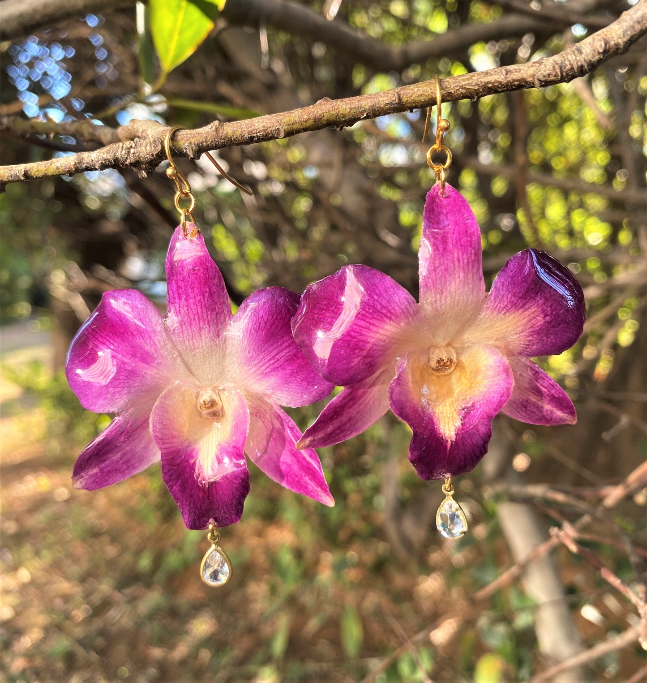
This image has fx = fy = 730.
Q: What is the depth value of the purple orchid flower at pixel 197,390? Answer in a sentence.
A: The purple orchid flower at pixel 197,390 sits about 15.3 centimeters away.
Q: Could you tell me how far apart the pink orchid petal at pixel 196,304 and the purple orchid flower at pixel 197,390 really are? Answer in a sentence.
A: My estimate is 1.8 centimeters.
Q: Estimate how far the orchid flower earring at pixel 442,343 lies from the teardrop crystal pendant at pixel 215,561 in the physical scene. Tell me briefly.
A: 6.5 centimeters or so.
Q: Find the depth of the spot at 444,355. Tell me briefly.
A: About 14.8 centimeters.
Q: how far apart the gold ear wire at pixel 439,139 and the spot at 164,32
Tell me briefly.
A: approx 8.5 centimeters
